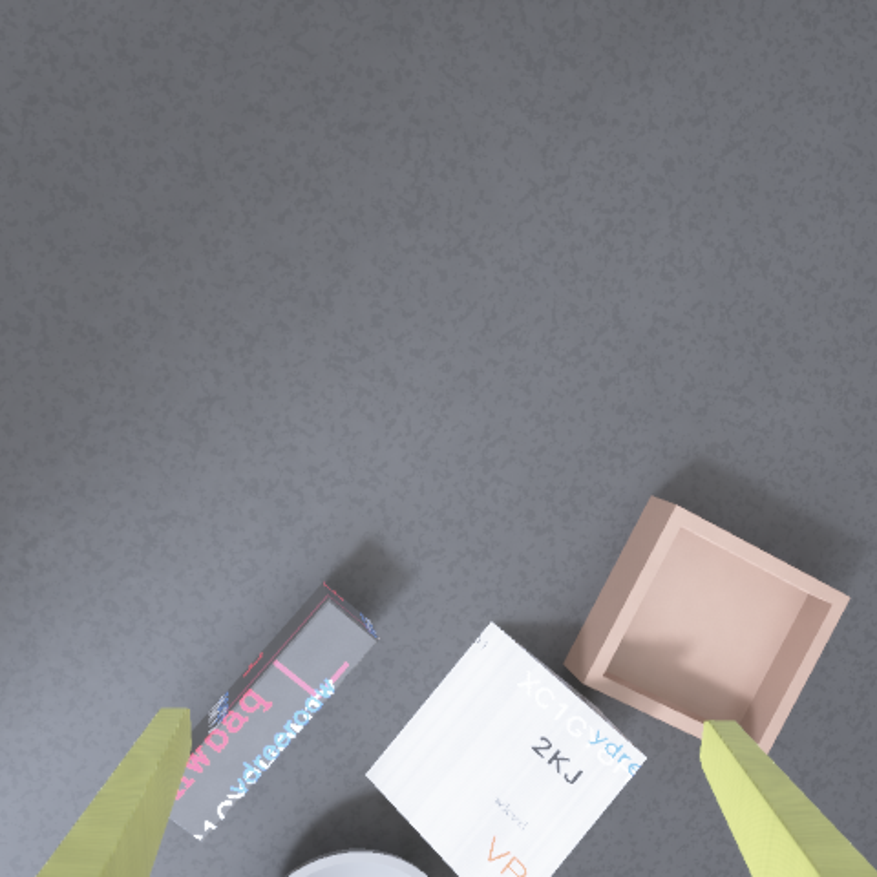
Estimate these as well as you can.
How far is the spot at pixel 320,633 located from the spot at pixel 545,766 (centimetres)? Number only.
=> 10
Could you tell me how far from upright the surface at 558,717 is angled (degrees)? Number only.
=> 52
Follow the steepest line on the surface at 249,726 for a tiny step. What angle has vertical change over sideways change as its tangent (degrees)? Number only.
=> 0
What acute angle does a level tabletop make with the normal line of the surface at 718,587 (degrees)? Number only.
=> 90
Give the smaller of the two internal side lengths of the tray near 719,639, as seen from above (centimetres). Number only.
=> 6
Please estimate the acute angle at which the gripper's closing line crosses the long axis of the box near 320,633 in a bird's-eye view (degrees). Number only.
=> 49
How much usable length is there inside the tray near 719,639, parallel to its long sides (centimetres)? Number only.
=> 7
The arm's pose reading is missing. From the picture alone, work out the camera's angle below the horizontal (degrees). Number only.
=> 75
